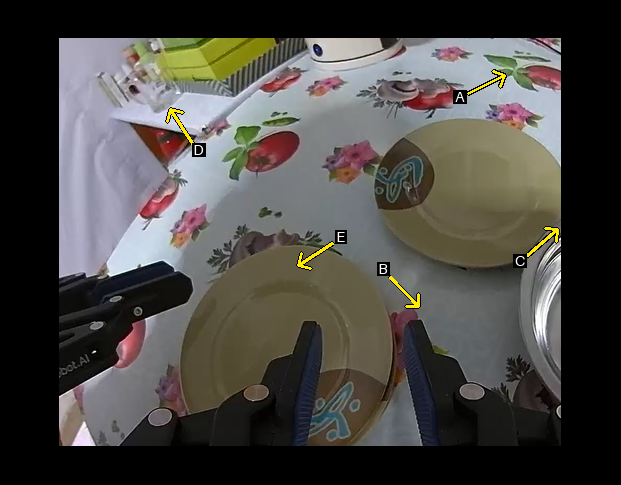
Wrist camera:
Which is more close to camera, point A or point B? point B
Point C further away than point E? nope
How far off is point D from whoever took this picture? around 61.4 cm
